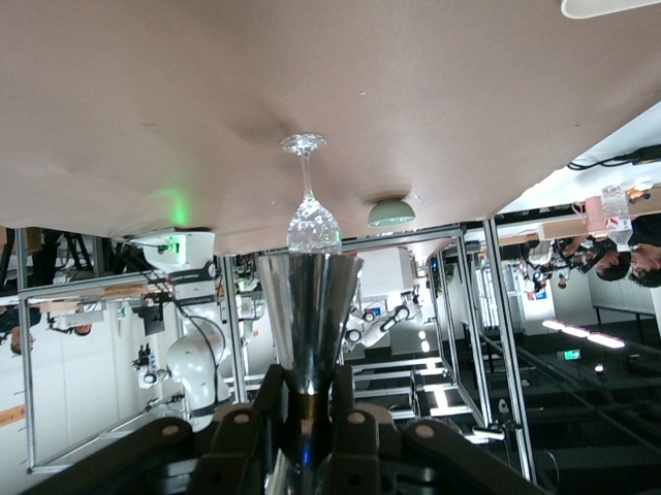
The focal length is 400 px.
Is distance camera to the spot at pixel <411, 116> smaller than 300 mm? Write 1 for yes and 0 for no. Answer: 0
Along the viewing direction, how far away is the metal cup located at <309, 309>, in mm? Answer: 133 mm
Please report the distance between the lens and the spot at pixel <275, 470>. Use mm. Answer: 130 mm
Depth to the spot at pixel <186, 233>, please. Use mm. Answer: 1093 mm
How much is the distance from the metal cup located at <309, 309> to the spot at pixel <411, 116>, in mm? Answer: 466 mm
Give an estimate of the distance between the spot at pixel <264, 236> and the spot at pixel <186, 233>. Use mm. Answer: 390 mm
